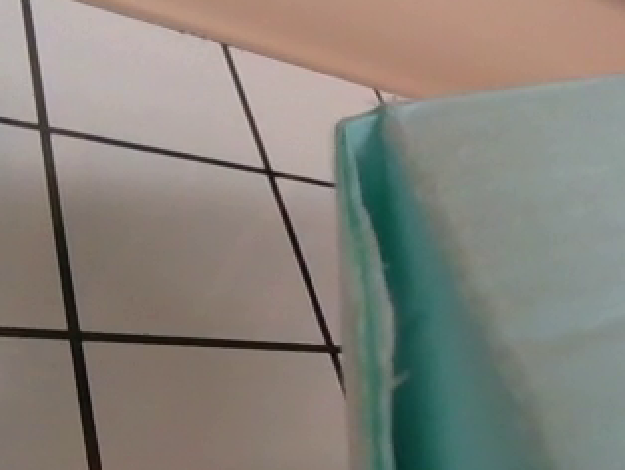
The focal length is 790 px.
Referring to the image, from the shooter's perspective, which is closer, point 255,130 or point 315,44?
point 255,130

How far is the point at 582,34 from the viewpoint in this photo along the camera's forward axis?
1.788 feet

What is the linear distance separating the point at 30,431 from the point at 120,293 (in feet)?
0.21

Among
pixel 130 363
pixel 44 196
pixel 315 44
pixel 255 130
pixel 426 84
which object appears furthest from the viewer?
pixel 426 84

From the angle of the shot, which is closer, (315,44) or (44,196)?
(44,196)

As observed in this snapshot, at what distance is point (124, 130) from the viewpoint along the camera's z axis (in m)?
0.34

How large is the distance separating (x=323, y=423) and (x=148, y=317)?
0.07 meters

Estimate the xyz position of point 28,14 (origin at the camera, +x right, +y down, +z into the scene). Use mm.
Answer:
(-124, -95, 370)

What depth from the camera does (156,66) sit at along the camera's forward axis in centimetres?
39.0

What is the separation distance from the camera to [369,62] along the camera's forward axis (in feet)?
1.66

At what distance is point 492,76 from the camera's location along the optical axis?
0.55 m

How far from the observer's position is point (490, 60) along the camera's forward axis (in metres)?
0.54

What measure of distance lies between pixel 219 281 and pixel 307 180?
95mm

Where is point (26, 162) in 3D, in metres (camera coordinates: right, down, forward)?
(-0.105, -0.026, 0.305)

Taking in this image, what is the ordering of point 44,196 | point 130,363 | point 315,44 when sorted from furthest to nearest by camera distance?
point 315,44
point 44,196
point 130,363

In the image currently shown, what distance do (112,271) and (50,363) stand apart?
0.157 ft

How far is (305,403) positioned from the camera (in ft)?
0.93

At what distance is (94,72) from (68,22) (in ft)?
0.11

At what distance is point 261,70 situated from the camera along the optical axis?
1.426 feet

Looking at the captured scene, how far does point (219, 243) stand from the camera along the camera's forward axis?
0.32m

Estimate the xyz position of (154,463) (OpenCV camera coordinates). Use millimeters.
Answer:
(-48, 70, 239)

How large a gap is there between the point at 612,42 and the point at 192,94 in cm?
32.4
